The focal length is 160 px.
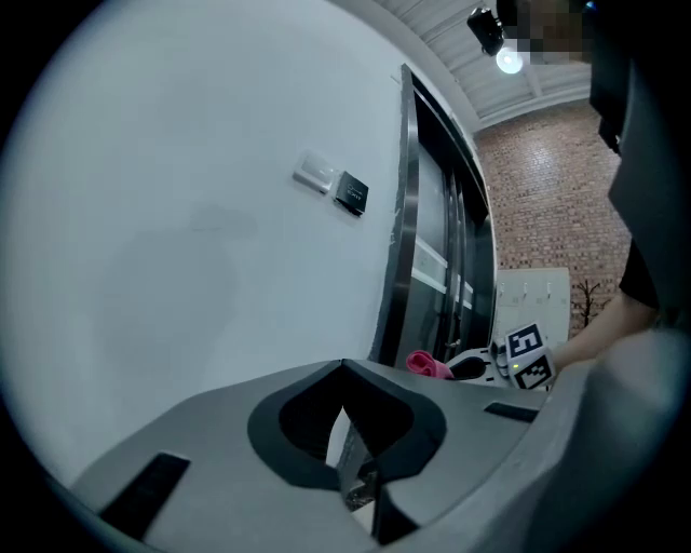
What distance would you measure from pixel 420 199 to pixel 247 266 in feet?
3.376

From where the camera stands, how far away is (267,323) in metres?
0.256

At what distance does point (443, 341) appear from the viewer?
3.192ft

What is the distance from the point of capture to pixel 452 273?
1.063m

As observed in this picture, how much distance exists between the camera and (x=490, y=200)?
82.22 inches

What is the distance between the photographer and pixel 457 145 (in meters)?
1.043

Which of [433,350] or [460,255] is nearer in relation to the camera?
[433,350]

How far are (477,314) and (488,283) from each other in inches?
15.28

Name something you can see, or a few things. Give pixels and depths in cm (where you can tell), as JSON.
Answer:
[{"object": "switch", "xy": [316, 174], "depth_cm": 31.3}, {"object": "brick wall", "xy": [540, 183]}]

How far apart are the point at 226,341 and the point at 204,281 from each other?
0.101 metres

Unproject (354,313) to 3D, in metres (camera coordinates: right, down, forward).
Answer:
(0.021, 0.092, 0.361)

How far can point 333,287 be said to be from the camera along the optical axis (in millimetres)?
334

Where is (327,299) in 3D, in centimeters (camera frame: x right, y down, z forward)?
(-3.5, 5.4, 32.5)

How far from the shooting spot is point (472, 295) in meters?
1.589

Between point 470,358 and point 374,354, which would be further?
point 374,354

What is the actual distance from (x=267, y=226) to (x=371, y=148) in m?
0.407

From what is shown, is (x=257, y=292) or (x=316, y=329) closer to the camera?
(x=257, y=292)

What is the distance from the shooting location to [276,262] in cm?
27.2
